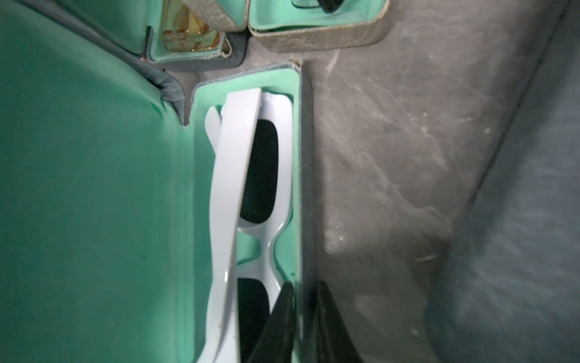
how much farther the surface at (125, 18) is than the surface at (403, 185) = 2.8 centimeters.
spatial distance the surface at (429, 15) to the surface at (403, 185) = 6.9 centimeters.
3D distance between the surface at (402, 245) and the surface at (342, 110) = 6.2 centimeters.
distance from camera to the surface at (429, 15) = 8.4 centimeters.
depth reading for the surface at (402, 245) = 8.6 centimeters.
the surface at (342, 110) camera distance = 9.6 centimeters.
the surface at (263, 234) ↔ the surface at (125, 18) distance = 13.5 centimeters.
camera depth of the surface at (441, 234) = 8.1 centimeters.
